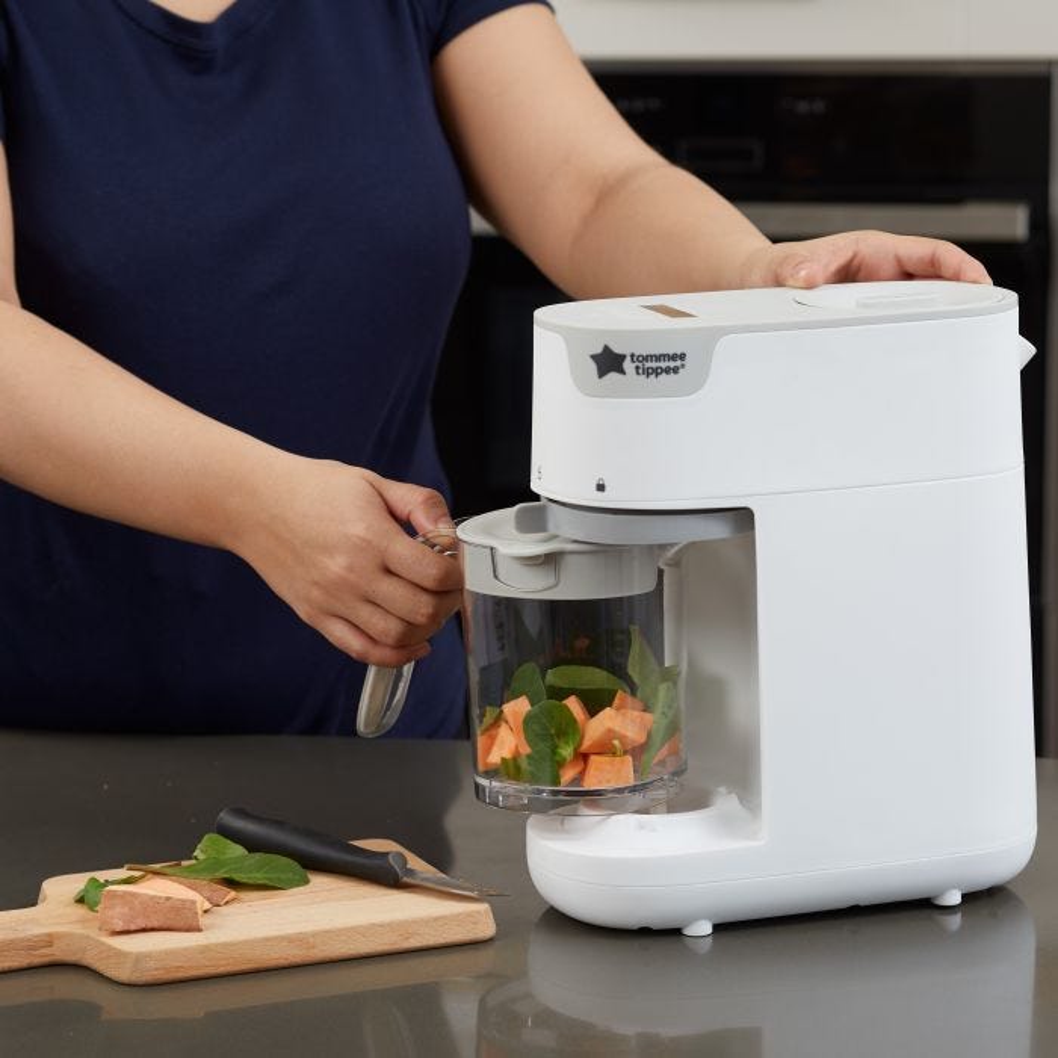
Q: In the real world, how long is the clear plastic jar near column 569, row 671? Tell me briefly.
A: Around 0.13 metres, longest side.
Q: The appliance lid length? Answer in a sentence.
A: It's about 0.20 metres long.
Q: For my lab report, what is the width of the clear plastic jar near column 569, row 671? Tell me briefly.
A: 0.08 metres
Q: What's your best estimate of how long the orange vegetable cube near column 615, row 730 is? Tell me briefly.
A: Best guess, 0.03 metres.
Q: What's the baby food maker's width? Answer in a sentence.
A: That'd be about 0.24 metres.
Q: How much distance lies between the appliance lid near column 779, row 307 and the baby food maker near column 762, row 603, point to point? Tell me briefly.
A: About 0.12 metres, straight-line.
